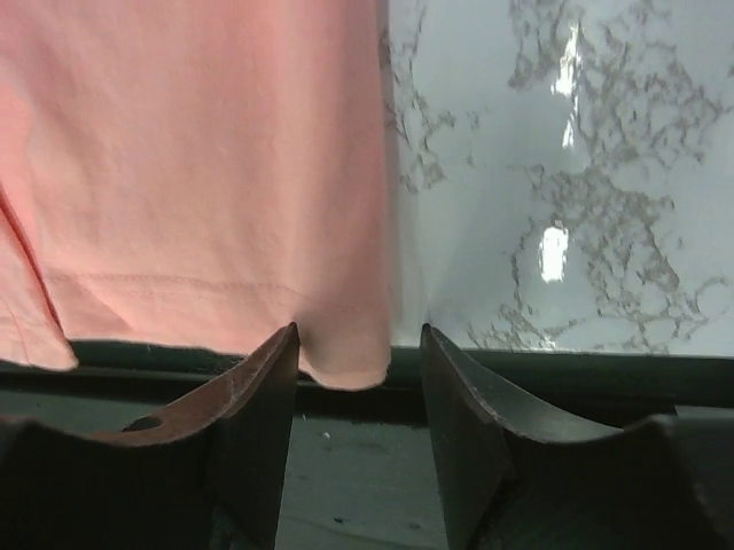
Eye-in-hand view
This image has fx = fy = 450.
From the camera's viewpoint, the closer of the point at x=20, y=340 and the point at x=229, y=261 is the point at x=229, y=261.
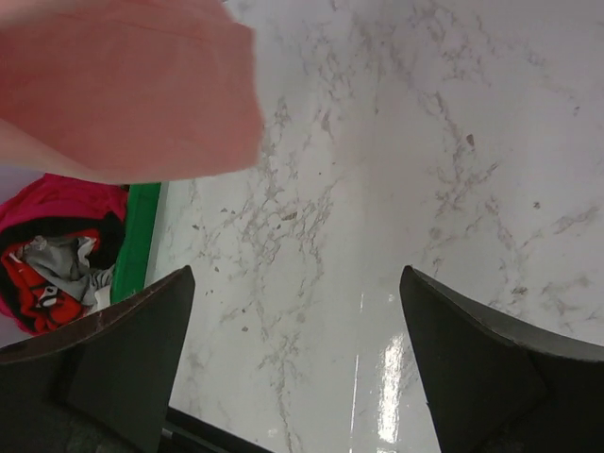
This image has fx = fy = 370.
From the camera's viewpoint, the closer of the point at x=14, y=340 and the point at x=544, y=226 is the point at x=544, y=226.
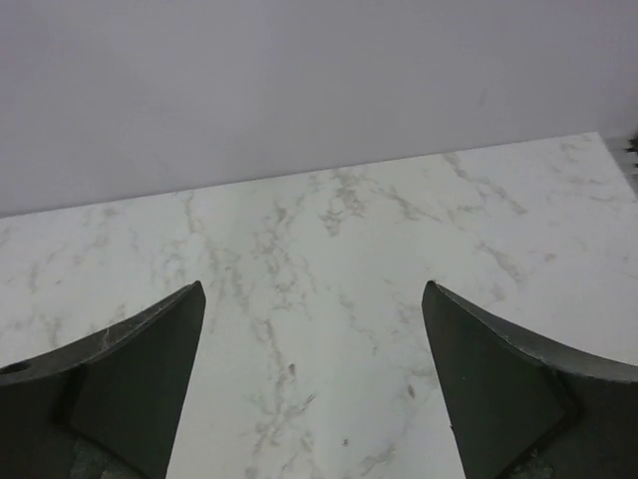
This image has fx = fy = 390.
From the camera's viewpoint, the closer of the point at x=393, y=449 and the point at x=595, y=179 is the point at x=393, y=449.
